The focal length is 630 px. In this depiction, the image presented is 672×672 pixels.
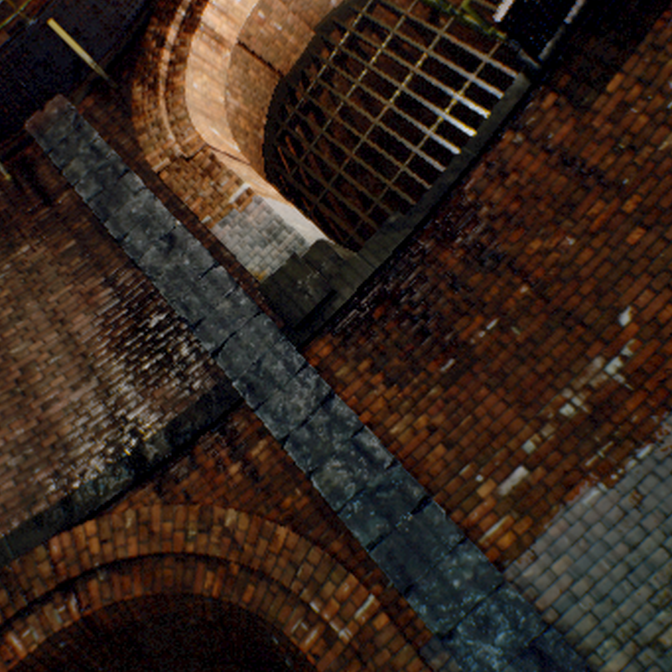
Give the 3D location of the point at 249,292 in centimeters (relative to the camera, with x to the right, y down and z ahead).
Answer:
(-93, -46, 648)

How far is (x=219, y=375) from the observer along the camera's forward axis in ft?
20.3

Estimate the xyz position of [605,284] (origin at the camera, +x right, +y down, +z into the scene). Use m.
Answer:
(2.13, -0.43, 5.31)

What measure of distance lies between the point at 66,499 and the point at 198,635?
16.7 ft

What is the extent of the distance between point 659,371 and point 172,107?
6.00m

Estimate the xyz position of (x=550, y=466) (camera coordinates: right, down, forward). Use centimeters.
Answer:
(165, 100, 524)

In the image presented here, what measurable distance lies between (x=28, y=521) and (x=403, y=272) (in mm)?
4079

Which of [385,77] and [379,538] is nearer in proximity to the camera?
[379,538]

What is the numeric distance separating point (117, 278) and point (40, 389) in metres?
1.46

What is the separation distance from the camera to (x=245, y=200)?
6899mm

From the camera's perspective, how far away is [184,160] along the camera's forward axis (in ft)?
23.4

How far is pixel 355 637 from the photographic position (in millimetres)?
5007

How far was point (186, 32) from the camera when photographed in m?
7.77

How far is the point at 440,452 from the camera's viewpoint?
5514 millimetres

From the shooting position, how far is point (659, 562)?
4874 mm

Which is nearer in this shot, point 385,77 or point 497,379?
point 497,379

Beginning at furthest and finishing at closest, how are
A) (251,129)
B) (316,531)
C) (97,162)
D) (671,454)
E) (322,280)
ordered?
(251,129) > (97,162) > (322,280) > (316,531) > (671,454)

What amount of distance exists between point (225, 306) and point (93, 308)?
1645 mm

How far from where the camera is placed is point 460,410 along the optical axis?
5559 mm

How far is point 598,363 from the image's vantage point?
207 inches

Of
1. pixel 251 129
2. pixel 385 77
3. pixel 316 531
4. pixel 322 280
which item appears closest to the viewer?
pixel 316 531

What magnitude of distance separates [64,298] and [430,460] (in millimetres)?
4338

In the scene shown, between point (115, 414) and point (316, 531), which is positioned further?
point (115, 414)
